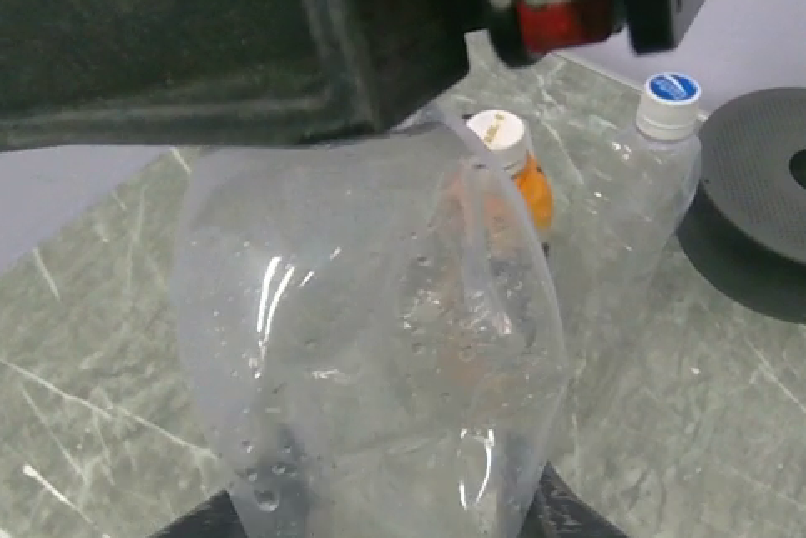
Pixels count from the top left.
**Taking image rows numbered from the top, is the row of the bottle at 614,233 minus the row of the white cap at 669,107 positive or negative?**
positive

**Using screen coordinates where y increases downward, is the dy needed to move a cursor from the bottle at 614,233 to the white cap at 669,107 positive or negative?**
negative

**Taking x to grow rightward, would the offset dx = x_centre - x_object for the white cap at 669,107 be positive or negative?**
negative

